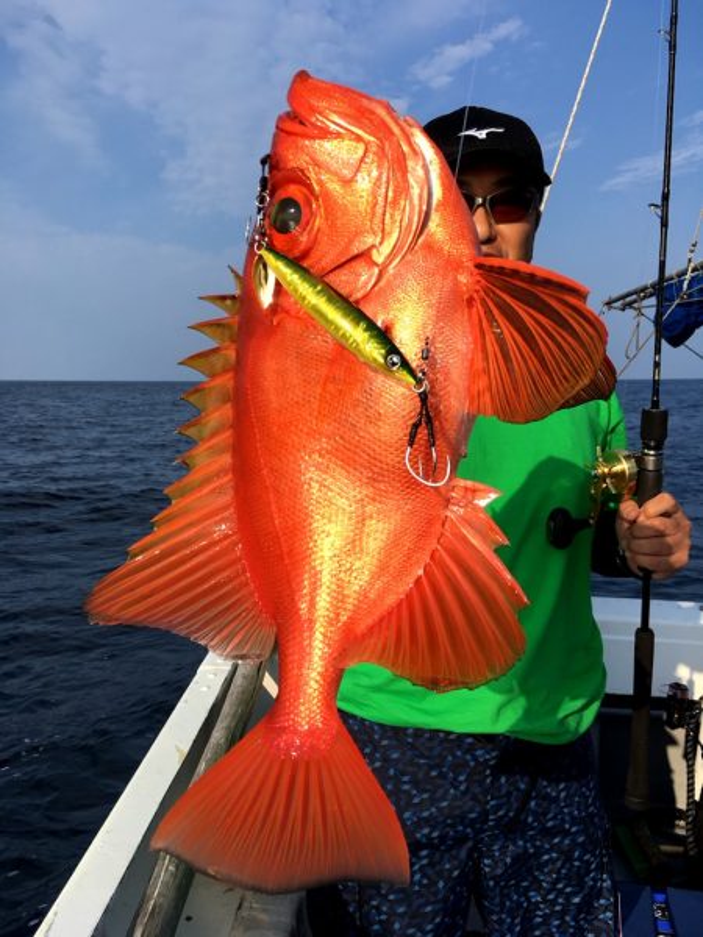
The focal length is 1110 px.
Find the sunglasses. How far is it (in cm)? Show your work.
Position in the image: (505, 203)
Endpoints: (464, 200), (536, 205)
Size in pixels = sqrt((536 - 464)**2 + (205 - 200)**2) = 72 px
Physical size ~ 9.4 cm
Distance from the camera = focal length * physical size / size in pixels = 1110 * 9.4 / 72 = 144.9 cm
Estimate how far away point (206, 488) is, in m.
1.149
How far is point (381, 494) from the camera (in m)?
1.054
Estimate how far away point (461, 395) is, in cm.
105.8
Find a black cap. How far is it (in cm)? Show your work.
Position in the image: (488, 139)
Endpoints: (425, 124), (542, 158)
Size in pixels = sqrt((542 - 425)**2 + (158 - 124)**2) = 122 px
Physical size ~ 15.6 cm
Distance from the camera = focal length * physical size / size in pixels = 1110 * 15.6 / 122 = 141.9 cm
